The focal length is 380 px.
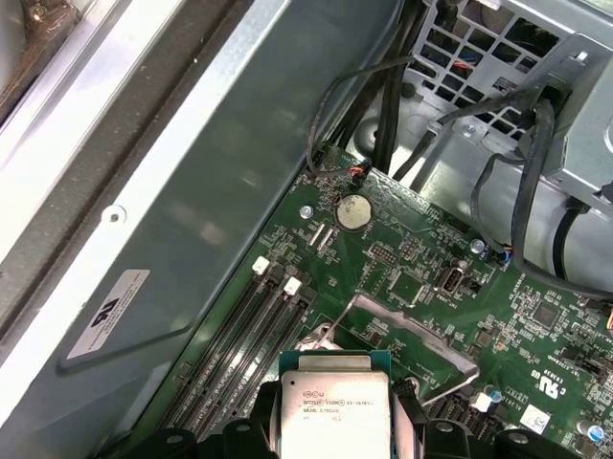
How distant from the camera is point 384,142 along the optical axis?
0.24 m

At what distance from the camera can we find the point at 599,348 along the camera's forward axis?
0.21m

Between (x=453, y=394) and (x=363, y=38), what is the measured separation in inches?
7.74

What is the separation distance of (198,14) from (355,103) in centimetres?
18.2

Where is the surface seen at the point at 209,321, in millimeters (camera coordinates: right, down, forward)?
(-55, 50, 220)

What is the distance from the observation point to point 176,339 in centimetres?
19.8

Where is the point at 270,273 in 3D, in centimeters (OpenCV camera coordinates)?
(-2.0, 2.2, 21.8)

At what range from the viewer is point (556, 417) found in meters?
0.21

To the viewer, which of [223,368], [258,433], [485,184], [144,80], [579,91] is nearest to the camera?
[144,80]

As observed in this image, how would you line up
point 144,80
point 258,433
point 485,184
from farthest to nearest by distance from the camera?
point 485,184 → point 258,433 → point 144,80

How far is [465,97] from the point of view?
222 millimetres

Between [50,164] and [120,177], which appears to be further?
[50,164]

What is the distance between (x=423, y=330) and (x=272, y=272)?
0.09m

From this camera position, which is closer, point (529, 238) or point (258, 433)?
point (258, 433)

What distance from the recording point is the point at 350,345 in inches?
8.47

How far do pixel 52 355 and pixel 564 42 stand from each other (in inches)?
8.06

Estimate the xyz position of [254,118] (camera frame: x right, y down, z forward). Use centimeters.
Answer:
(-1.6, -3.6, 11.7)

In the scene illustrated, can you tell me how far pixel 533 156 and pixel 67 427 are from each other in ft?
0.70

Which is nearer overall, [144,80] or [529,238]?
[144,80]

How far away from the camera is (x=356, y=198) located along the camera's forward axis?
0.723 ft

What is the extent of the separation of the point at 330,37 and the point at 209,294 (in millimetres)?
141

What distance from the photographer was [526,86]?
7.34 inches

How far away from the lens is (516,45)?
0.17m
